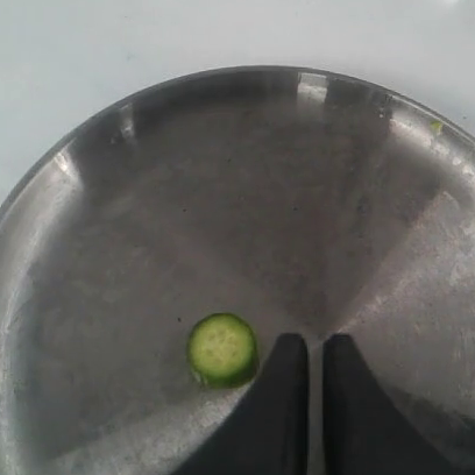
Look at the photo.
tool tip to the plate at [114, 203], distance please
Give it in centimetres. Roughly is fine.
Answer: 15
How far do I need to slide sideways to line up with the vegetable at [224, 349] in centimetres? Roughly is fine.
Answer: left: 3
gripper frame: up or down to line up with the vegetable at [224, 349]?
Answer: down
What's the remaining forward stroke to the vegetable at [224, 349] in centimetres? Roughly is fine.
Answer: 8
